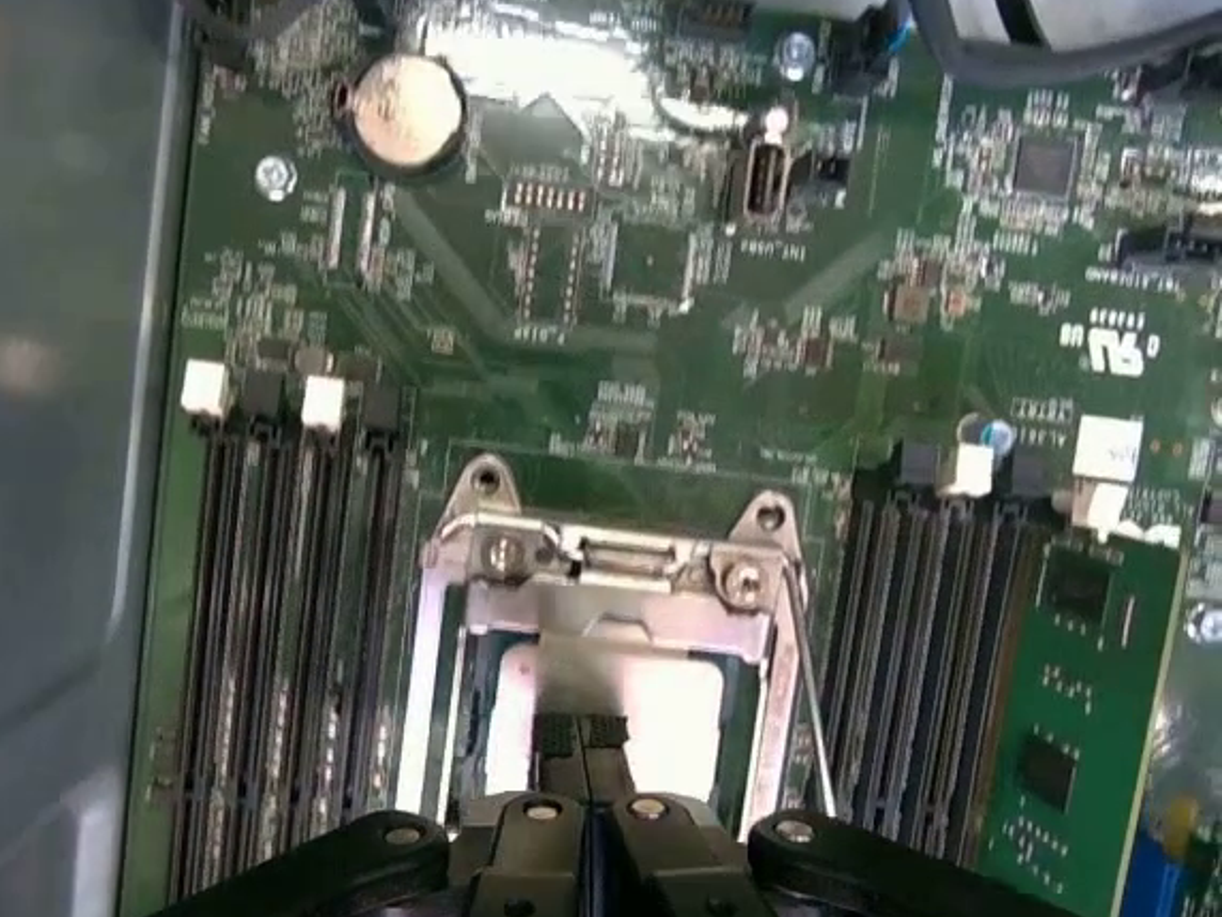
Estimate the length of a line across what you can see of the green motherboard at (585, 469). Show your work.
Physical span ≈ 20.4 cm
Edges: (167, 432), (1194, 524)
Span in pixels = √((1194 − 167)² + (524 − 432)²) = 1031 px
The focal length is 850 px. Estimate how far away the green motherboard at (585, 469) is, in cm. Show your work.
Depth = focal length × physical span / span in pixels = 850 × 20.4 / 1031 = 16.8 cm
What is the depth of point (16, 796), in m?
0.129
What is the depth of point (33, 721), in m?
0.131
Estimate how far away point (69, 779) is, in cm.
14.6
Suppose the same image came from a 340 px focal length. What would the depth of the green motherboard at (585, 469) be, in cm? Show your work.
Depth = focal length × physical span / span in pixels = 340 × 20.4 / 1031 = 6.7 cm
